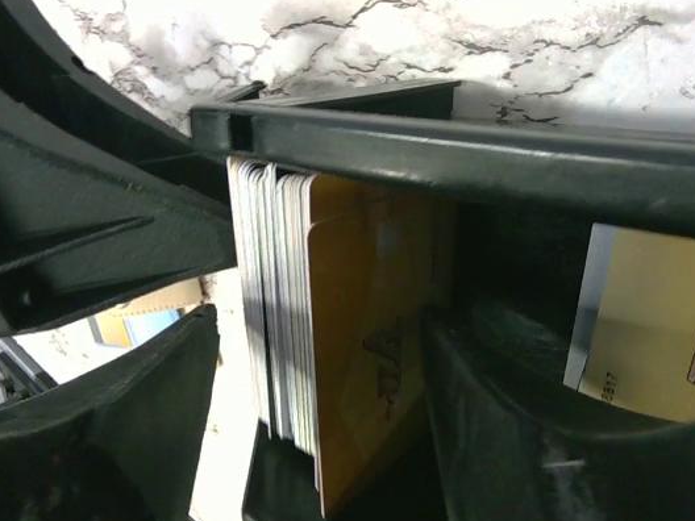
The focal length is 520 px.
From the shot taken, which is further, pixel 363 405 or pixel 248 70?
pixel 248 70

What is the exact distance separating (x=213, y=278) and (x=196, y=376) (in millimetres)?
139

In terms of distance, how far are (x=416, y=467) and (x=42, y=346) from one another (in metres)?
0.46

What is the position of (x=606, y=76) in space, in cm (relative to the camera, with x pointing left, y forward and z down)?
(-6.3, 12.5, -4.5)

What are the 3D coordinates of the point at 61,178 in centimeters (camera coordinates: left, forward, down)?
(8.2, 14.4, -2.3)

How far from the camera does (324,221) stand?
10.6 centimetres

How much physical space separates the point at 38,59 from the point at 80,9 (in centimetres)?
12.1

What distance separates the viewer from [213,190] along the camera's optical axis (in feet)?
0.63

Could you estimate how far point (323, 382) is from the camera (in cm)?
12.1

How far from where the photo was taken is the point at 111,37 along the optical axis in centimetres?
25.1

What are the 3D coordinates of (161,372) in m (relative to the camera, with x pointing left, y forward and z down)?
(0.037, 0.102, 0.022)

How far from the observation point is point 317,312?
4.47 inches

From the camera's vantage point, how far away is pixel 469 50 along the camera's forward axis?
143 mm

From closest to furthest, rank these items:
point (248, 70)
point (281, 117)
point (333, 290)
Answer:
1. point (281, 117)
2. point (333, 290)
3. point (248, 70)

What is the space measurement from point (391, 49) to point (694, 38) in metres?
0.08

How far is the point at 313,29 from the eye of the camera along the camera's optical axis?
17.4 cm

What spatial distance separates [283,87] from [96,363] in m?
0.32

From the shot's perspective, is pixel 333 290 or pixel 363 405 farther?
pixel 363 405

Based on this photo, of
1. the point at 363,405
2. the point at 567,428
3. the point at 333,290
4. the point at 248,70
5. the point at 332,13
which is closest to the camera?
the point at 567,428

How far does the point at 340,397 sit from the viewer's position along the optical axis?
12.8 centimetres

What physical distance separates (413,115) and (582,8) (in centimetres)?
4.7

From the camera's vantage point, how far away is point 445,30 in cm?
14.5

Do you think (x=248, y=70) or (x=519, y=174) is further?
(x=248, y=70)
